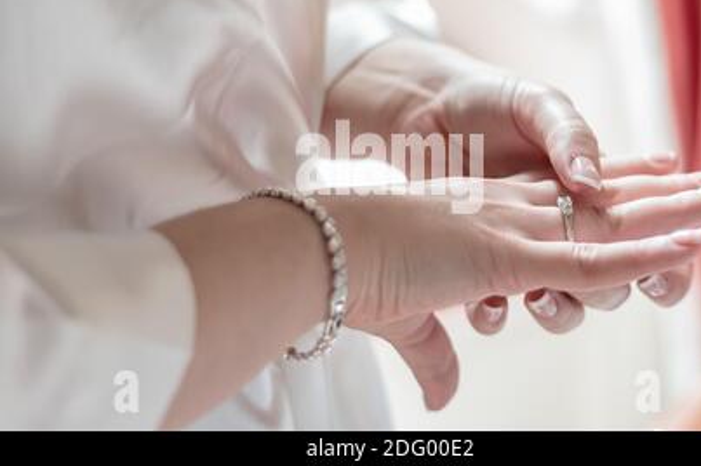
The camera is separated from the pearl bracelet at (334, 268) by 64.5 cm.
